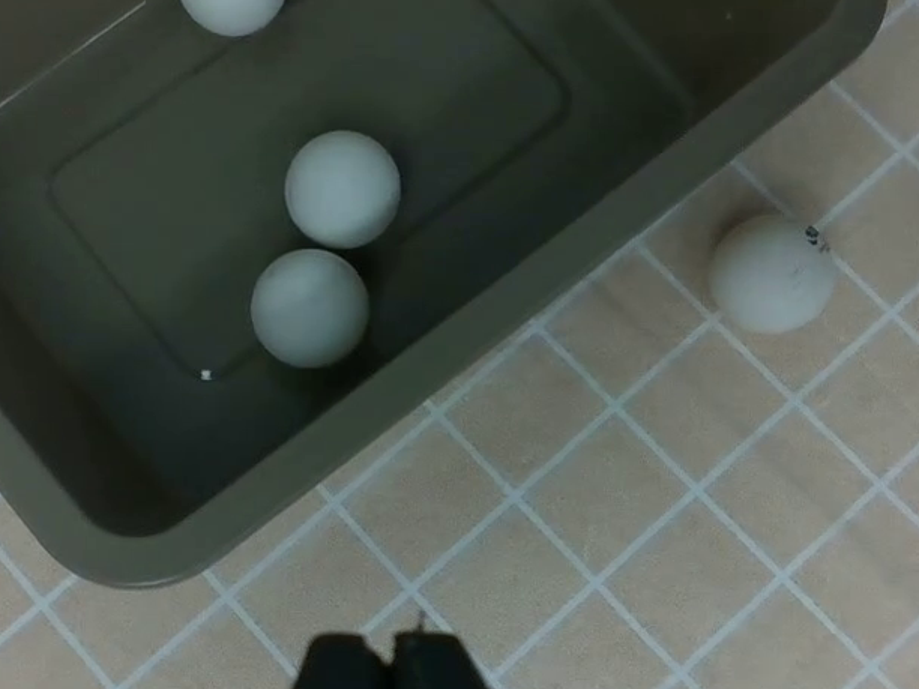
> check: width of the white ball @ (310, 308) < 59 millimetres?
yes
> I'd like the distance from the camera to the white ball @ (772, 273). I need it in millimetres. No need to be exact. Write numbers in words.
four hundred sixty millimetres
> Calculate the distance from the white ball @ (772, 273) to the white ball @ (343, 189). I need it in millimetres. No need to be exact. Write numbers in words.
one hundred forty-nine millimetres
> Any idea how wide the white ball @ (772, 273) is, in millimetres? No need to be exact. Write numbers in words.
forty-two millimetres
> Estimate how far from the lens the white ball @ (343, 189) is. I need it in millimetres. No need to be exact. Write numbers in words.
four hundred forty-one millimetres
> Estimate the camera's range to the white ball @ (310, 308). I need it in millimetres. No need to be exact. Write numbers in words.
four hundred thirty-five millimetres
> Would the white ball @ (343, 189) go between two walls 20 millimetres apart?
no
